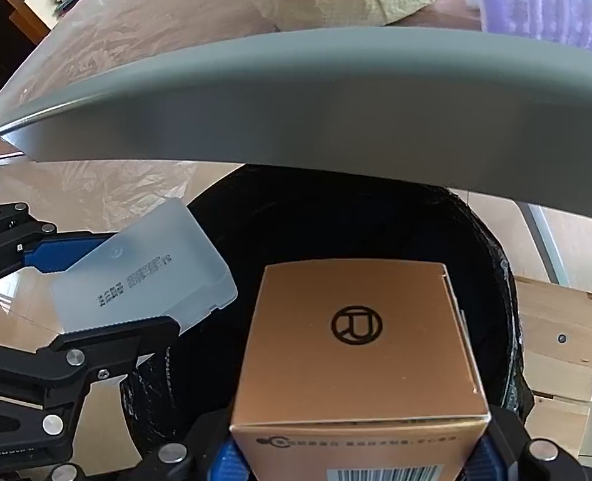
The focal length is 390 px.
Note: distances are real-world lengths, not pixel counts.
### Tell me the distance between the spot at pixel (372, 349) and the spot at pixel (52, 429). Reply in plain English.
Straight line: 9.4 centimetres.

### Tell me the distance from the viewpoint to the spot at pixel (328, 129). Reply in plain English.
Around 8.1 centimetres.

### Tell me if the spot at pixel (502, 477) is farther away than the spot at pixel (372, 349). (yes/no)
No

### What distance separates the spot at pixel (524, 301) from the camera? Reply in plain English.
The camera is 35.9 centimetres from the spot at pixel (524, 301).

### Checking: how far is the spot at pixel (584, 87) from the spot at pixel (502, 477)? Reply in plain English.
7.2 centimetres or so.

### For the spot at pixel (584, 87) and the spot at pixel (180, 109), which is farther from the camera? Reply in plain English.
The spot at pixel (180, 109), by depth.

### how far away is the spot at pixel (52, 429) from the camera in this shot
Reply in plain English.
8.6 centimetres or so.

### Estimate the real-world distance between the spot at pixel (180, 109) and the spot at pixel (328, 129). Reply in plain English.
My estimate is 4.0 centimetres.

